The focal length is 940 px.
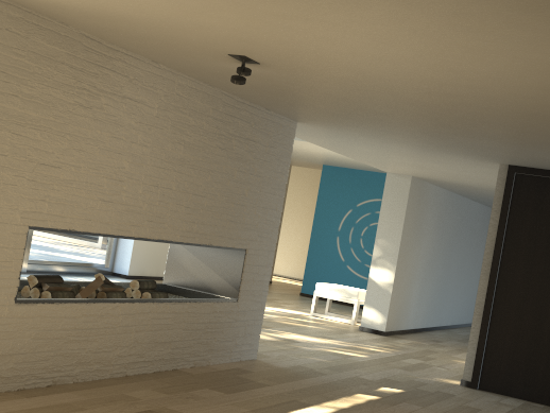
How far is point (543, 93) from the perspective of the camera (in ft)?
15.1

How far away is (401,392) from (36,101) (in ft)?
12.6

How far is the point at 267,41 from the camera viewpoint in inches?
176

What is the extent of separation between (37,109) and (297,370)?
11.5 feet

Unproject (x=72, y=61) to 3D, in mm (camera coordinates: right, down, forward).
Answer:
(-1076, -773, 4979)

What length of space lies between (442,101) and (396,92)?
27 cm

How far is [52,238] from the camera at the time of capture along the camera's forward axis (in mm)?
11804

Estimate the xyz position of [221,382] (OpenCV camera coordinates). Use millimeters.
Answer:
(-360, 1181, 6286)

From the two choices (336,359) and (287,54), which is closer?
(287,54)

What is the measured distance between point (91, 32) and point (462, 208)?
9.54 m

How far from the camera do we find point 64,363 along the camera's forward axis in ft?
17.4

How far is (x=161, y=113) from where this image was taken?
5.83 metres

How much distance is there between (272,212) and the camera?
749cm

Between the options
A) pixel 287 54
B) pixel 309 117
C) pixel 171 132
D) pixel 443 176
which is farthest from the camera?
pixel 443 176

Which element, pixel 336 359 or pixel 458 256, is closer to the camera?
pixel 336 359

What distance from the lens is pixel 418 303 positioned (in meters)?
12.5

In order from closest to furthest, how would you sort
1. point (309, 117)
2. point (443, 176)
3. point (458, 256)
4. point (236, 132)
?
point (236, 132) → point (309, 117) → point (443, 176) → point (458, 256)

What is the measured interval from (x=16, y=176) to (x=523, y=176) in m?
4.87

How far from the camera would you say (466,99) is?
5.14 meters

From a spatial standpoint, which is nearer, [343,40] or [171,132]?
[343,40]

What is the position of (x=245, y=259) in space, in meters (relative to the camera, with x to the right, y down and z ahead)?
(-0.22, 0.41, 7.19)

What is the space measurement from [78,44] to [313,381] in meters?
3.25

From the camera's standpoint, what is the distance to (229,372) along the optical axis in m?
6.77
